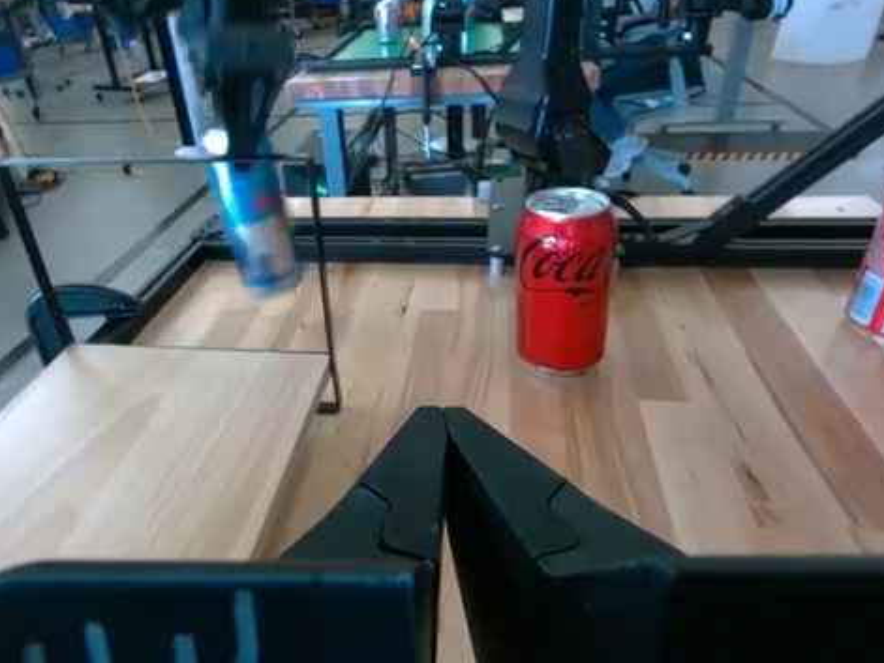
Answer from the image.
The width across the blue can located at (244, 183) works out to 4.7 cm.
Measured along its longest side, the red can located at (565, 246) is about 12.8 cm.
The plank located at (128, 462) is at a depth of 33.3 cm.
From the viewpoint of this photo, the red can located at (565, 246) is 38.7 cm away.
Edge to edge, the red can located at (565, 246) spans 5.9 cm.
